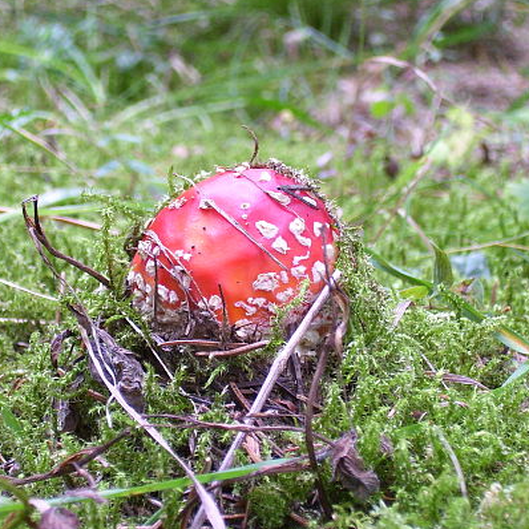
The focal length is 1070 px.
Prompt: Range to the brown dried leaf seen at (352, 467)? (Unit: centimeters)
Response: 26.4 cm

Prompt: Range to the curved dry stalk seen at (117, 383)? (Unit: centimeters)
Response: 29.0 cm

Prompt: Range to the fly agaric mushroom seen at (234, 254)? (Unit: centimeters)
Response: 29.5 cm

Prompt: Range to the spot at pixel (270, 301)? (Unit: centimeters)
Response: 29.7 cm

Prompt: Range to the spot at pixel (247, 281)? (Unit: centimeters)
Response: 29.5 cm

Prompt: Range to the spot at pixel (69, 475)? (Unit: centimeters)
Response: 27.7 cm

